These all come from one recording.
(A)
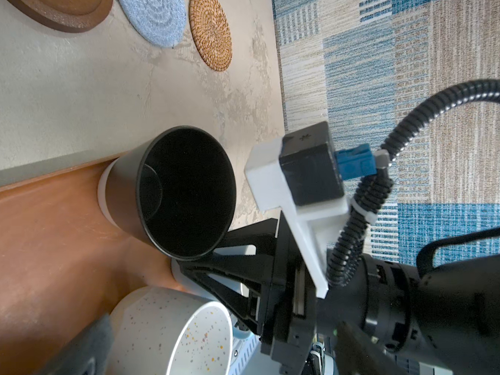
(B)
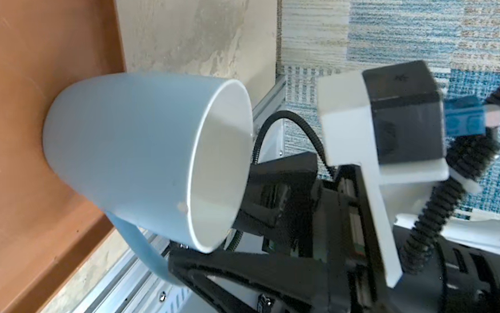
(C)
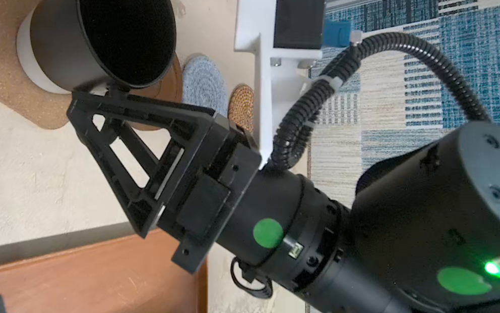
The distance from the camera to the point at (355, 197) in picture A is 14 centimeters.
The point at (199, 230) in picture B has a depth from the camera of 20 centimeters.
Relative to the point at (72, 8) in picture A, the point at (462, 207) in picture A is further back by 42 centimeters.
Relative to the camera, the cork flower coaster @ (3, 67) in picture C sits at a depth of 22 centimeters.
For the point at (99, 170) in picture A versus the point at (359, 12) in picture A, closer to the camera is the point at (99, 170) in picture A.
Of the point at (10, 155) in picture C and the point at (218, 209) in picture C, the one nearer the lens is the point at (218, 209) in picture C.
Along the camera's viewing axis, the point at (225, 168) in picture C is 16 centimeters out.
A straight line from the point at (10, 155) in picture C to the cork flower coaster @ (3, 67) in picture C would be 6 centimeters long.
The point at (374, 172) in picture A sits 13 centimeters from the camera.
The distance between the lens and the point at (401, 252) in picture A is 69 centimeters.
